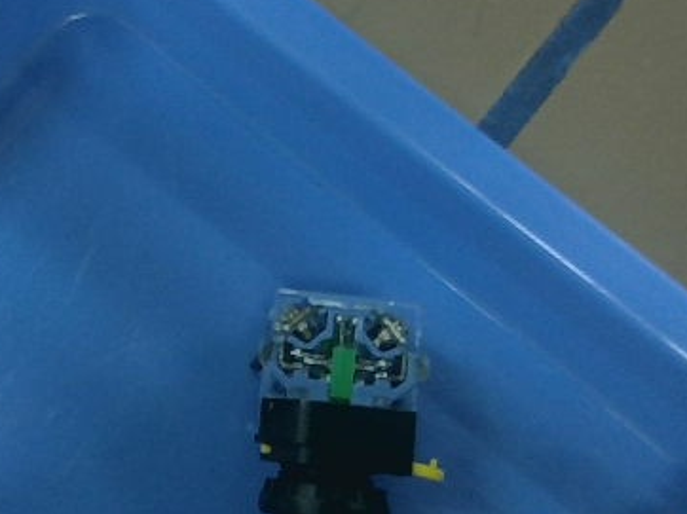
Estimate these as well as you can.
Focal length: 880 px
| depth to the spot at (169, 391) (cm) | 21.0 |
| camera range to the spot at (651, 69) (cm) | 25.1 |
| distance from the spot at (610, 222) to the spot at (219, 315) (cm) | 10.6 |
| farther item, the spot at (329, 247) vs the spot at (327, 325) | spot at (329, 247) |
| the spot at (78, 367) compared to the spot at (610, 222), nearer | spot at (78, 367) |
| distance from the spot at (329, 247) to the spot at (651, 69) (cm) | 10.4 |
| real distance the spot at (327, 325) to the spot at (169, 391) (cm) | 4.6 |
